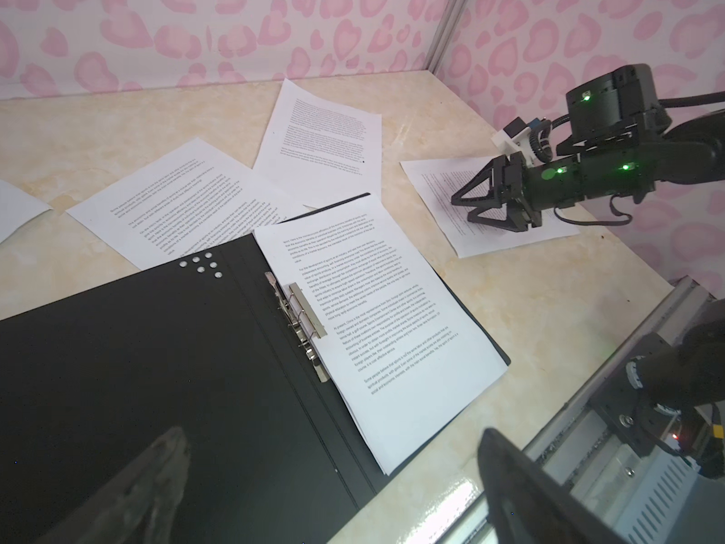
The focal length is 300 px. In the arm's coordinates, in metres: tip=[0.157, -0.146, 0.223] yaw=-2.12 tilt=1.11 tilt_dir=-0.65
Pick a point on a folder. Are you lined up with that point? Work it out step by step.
Folder: at (179, 346)
Going straight down, the gripper lands at: (275, 489)
Gap right in the image: about -0.107 m
Gap up in the image: about 0.113 m
Image right, in the arm's axes = (cos(yaw), sin(yaw)) = (cos(-2.12), sin(-2.12)) = (-0.522, -0.853)
Image up, in the arm's axes = (-sin(yaw), cos(yaw)) = (0.853, -0.522)
Move = gap right * image right + gap up * image up = -0.107 * (-0.522, -0.853) + 0.113 * (0.853, -0.522) = (0.152, 0.032) m
New position = tip + move = (0.157, -0.146) + (0.152, 0.032) = (0.309, -0.114) m
Distance to move = sqrt(0.152^2 + 0.032^2) = 0.155 m
Lined up (within 0.02 m)? 0.155 >= 0.02, so no
